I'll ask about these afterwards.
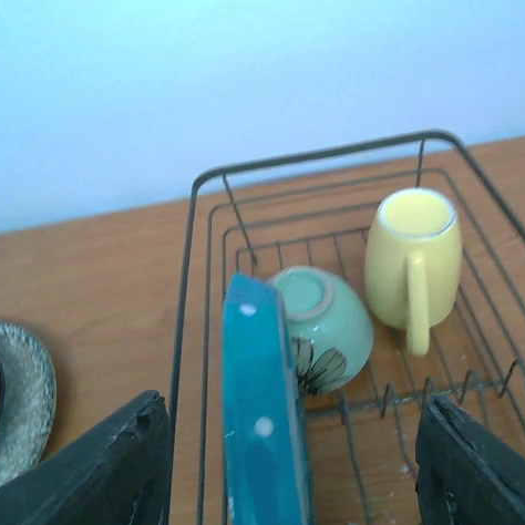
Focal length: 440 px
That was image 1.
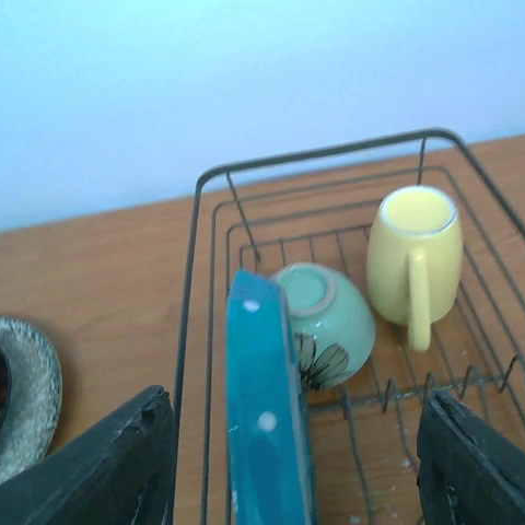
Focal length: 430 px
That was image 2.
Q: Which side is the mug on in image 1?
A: right
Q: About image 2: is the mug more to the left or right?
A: right
